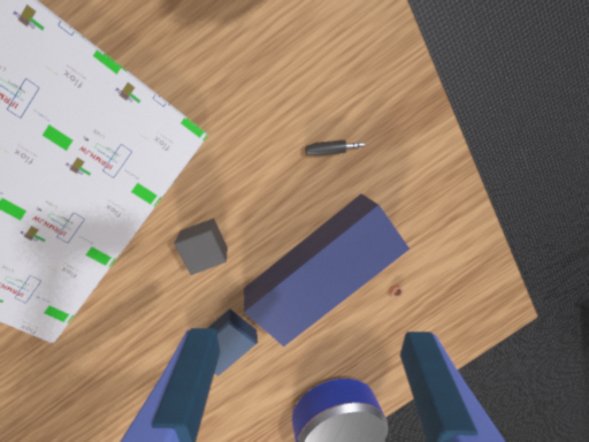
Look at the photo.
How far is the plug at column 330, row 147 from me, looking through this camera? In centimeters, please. 20.0cm.
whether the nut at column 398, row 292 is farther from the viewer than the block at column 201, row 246 Yes.
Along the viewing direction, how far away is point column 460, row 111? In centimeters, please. 96.5cm.
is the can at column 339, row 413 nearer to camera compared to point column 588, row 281 Yes.
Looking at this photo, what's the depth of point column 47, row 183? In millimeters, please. 176mm.
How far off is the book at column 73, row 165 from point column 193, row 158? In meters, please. 0.068m.
